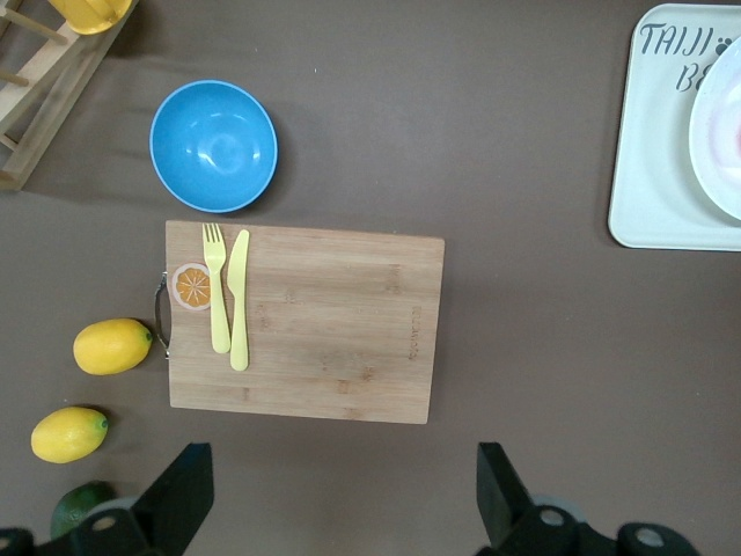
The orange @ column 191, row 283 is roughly 4.4 cm across.
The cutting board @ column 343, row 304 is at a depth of 54.1 cm.
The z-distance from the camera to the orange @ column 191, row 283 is 53.4 cm.
